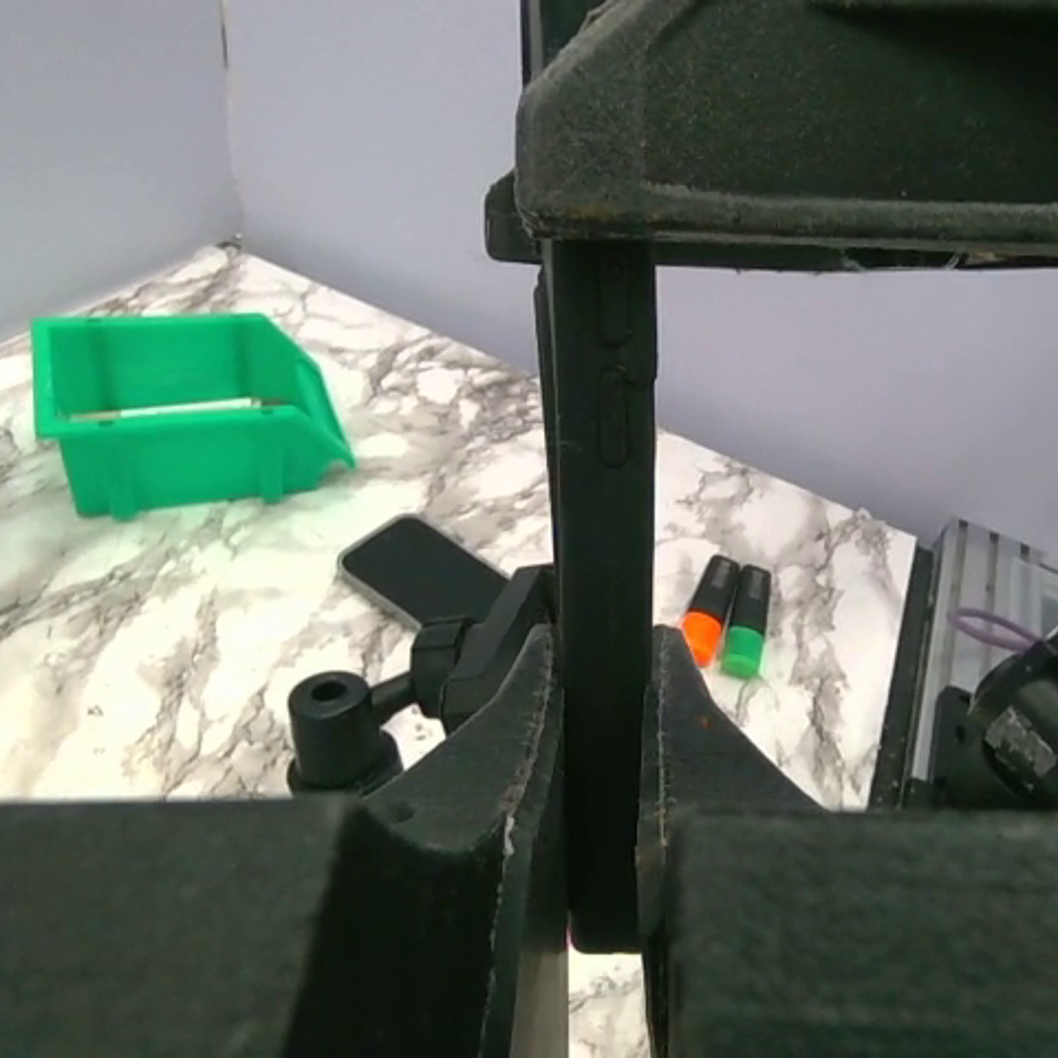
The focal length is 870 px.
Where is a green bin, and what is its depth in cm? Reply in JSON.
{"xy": [250, 391], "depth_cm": 64.8}
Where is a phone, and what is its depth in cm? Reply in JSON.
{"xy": [408, 567], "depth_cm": 57.4}
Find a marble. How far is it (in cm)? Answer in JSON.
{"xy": [124, 655], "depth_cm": 48.5}
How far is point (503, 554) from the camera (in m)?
0.62
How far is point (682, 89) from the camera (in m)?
0.09
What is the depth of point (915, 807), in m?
0.54
